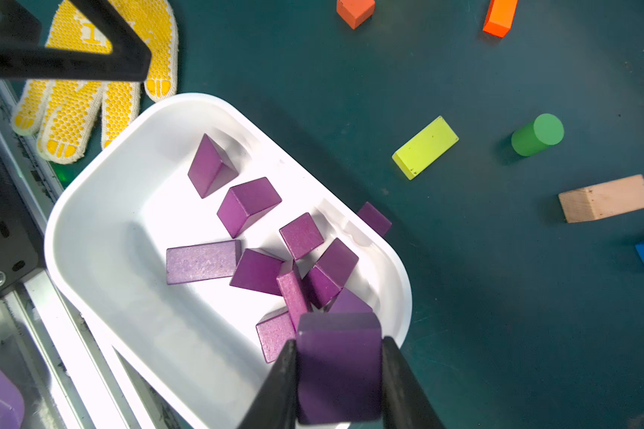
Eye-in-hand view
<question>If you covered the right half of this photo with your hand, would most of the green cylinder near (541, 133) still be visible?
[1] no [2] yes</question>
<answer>1</answer>
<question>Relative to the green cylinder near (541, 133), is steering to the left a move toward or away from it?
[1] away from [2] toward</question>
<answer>1</answer>
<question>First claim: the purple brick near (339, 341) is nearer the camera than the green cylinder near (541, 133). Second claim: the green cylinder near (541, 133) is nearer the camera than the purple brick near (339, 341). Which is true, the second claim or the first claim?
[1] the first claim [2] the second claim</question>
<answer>1</answer>
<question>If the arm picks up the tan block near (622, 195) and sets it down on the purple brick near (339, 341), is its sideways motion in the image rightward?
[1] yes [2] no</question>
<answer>2</answer>
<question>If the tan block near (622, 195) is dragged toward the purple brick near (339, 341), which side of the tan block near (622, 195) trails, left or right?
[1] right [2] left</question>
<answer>1</answer>
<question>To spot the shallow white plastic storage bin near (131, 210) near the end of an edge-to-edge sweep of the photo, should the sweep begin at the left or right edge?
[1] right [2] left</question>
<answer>1</answer>
